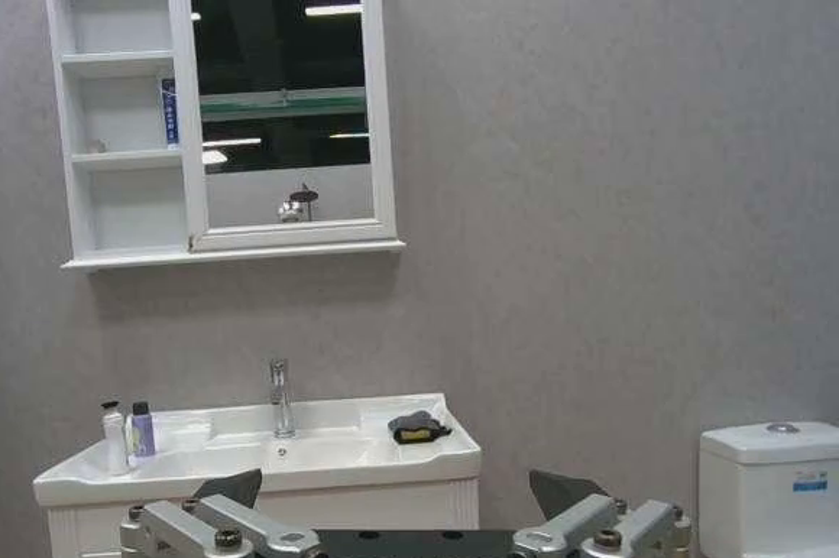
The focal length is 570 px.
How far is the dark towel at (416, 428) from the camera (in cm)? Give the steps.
True span ≈ 11.1 cm
Edges: (392, 436), (440, 421)
Span in the image = sqrt((440 - 392)^2 + (436 - 421)^2) = 50 px
Depth = focal length * true span / span in the image = 570 * 11.1 / 50 = 126.5 cm
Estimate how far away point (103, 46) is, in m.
1.297
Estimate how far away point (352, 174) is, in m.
1.305
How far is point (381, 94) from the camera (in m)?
1.251
